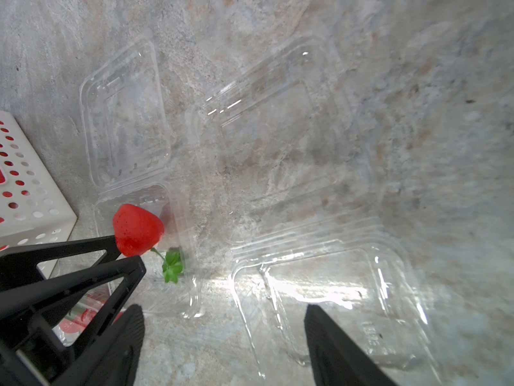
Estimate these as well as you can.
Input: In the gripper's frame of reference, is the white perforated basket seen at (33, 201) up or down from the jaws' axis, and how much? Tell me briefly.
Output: It's 3 centimetres down.
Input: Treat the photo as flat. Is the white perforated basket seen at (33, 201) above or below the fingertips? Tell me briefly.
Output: In the photo, the white perforated basket seen at (33, 201) is above the fingertips.
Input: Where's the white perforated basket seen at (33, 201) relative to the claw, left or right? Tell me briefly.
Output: Left, I think.
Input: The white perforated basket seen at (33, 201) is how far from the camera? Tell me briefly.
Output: 24 centimetres.
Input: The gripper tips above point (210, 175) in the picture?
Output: No.
